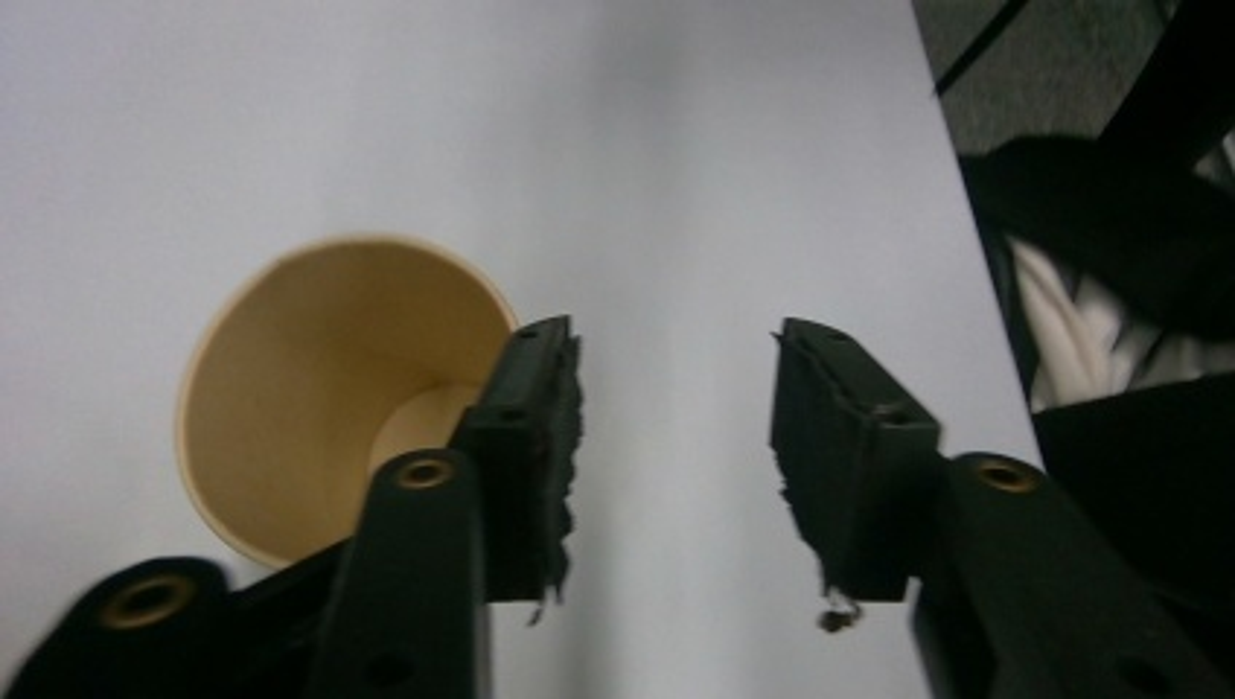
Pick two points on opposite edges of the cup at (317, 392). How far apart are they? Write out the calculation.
Real size ≈ 7.1 cm
Edges: (202, 508), (453, 257)
Size in the image = √((453 − 202)² + (508 − 257)²) = 355 px
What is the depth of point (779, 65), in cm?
26.4
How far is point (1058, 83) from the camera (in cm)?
107.3
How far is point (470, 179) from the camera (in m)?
0.246
